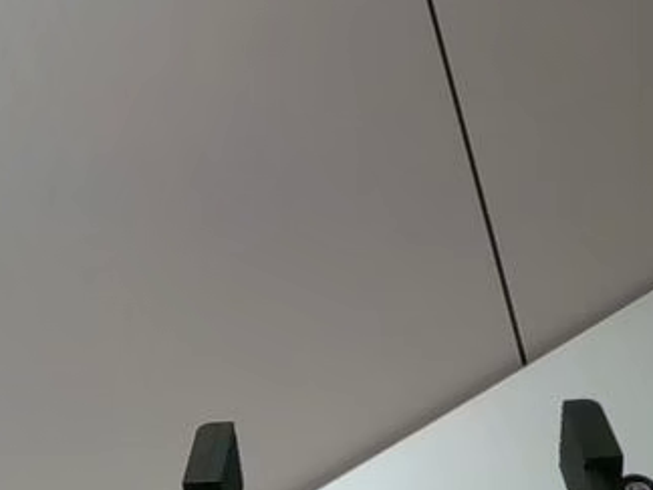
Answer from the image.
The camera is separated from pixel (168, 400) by 50 centimetres.
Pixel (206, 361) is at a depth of 50 centimetres.
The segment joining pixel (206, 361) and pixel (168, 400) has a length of 3 centimetres.
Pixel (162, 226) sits 47 centimetres from the camera.
